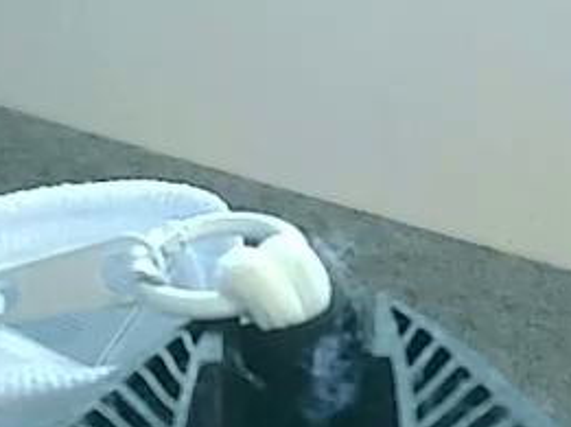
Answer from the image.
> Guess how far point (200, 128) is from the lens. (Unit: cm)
Roughly 62.0 cm from the viewpoint.
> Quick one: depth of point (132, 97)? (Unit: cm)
61.6 cm.
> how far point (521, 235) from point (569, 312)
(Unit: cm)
I'd say 6.2 cm.
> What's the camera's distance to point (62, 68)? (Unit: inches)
I'd estimate 24.2 in.
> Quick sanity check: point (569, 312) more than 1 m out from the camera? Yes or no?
no
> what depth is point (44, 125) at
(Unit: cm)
Somewhere near 62.0 cm.
